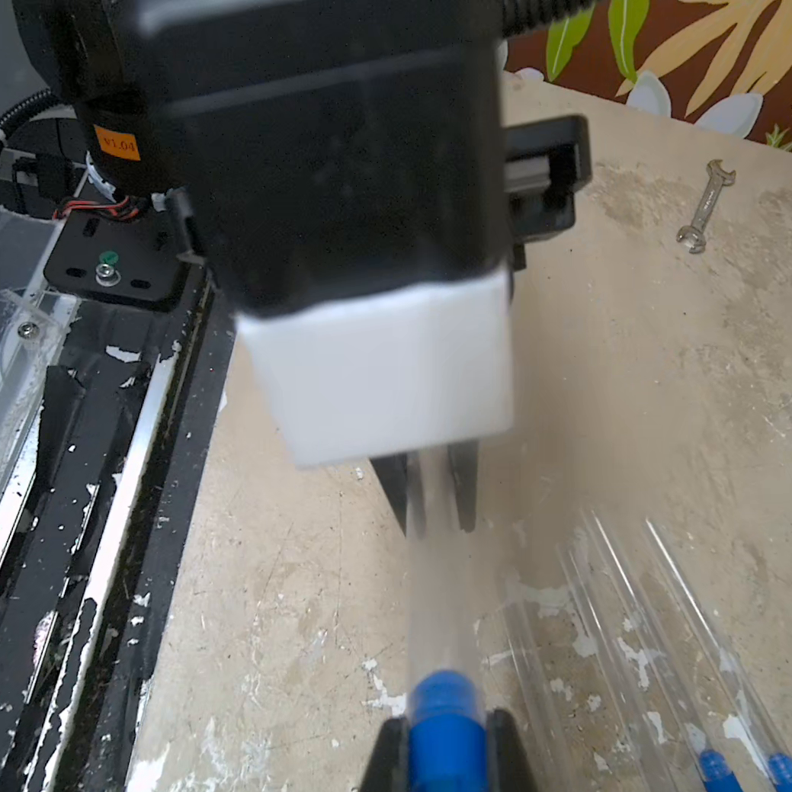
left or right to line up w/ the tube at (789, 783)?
right
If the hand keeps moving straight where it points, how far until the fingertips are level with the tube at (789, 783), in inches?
approx. 4.3 in
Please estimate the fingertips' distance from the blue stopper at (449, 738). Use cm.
approx. 0.8 cm
